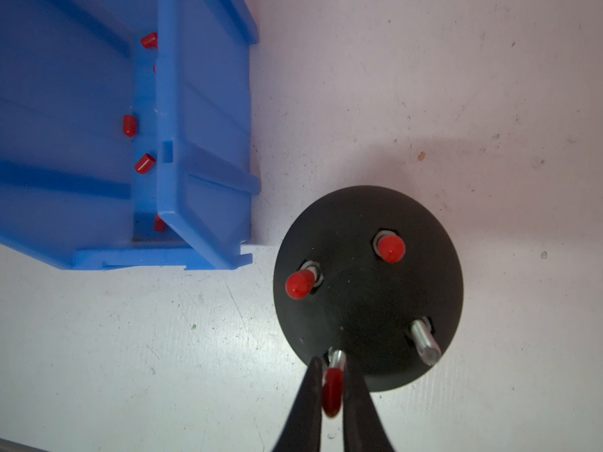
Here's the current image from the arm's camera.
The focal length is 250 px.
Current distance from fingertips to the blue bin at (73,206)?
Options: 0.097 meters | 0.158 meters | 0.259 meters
0.259 meters
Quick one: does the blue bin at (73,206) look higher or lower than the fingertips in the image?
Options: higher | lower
higher
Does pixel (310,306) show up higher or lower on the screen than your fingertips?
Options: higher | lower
higher
